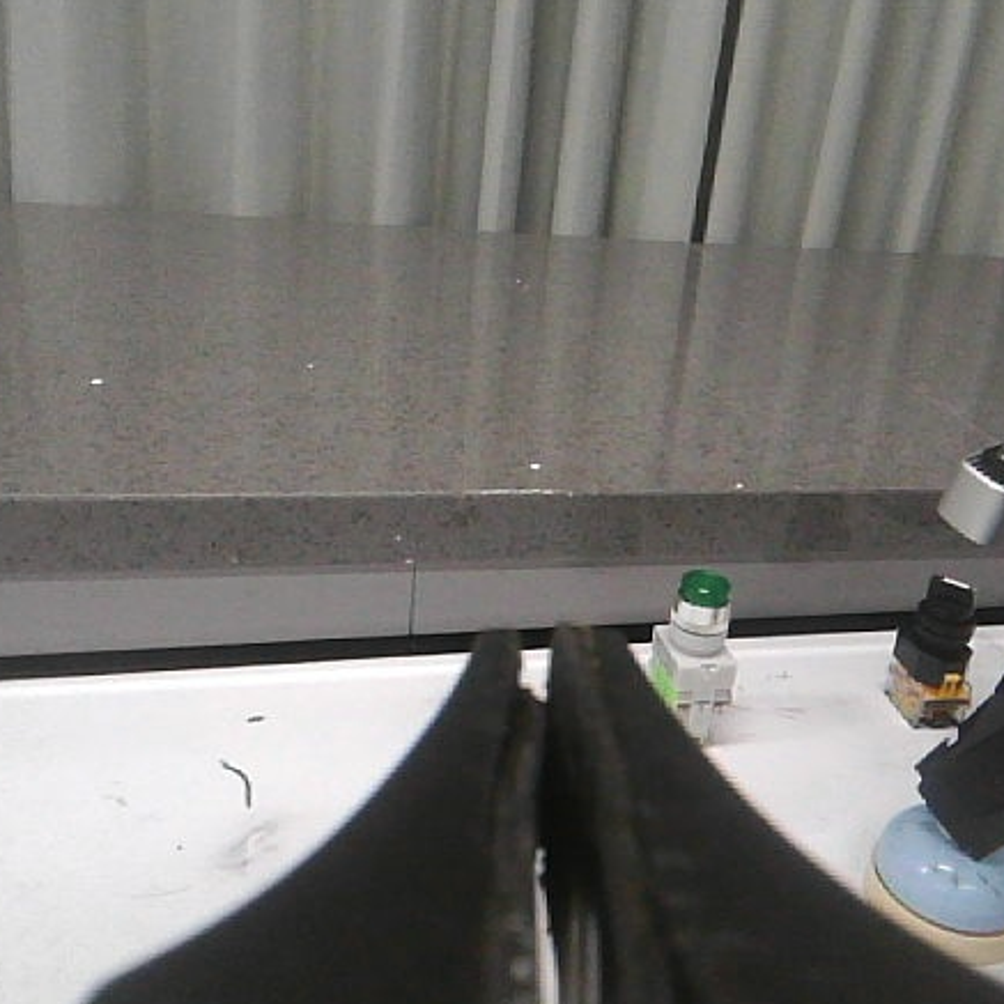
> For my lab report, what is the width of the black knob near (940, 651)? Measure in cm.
3.9cm.
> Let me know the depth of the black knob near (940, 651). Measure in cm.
56.4cm.
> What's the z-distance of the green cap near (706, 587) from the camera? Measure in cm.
52.4cm.
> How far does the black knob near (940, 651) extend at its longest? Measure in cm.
7.7cm.
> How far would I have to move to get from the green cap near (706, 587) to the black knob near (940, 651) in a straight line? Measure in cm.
13.3cm.
